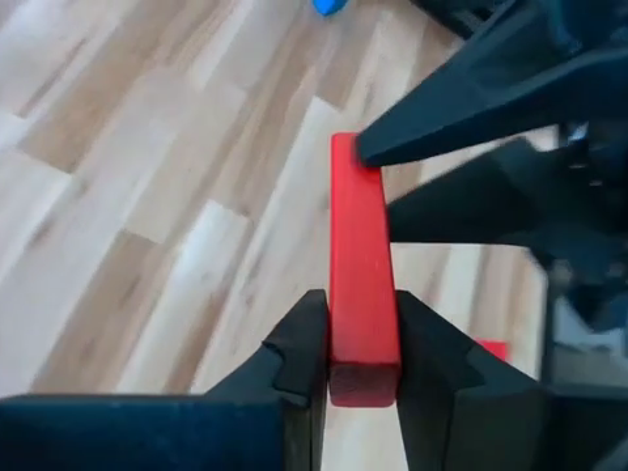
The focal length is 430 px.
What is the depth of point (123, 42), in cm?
33.4
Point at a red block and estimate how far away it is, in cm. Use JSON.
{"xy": [364, 373], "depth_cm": 8.5}
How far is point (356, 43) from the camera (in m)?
0.450
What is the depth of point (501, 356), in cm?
40.0
